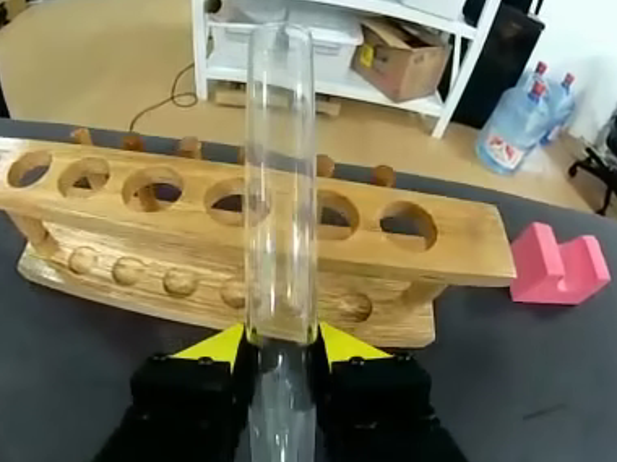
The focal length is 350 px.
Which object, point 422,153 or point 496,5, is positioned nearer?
point 496,5

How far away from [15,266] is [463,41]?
1.728 meters

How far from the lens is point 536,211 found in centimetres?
26.2

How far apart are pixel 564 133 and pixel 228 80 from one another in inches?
88.33

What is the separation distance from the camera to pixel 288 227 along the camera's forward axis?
0.096 m

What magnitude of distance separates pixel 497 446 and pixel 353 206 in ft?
0.555

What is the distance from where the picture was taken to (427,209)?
121 millimetres

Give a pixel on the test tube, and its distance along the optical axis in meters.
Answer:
(278, 183), 0.096 meters

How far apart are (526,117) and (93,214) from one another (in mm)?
1581

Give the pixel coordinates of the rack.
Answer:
(120, 222)

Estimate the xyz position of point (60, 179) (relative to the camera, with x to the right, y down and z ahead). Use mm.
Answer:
(-94, -18, 105)

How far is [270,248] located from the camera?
0.313ft

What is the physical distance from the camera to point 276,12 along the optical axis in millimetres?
1275

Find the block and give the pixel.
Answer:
[559,268]

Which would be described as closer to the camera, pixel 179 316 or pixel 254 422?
pixel 254 422

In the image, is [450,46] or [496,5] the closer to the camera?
[496,5]

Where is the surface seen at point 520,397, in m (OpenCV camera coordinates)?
(0.133, 0.107, 0.166)

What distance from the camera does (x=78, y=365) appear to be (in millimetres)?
140

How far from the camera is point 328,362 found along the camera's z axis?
8.7 cm

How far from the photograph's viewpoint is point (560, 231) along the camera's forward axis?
0.254m
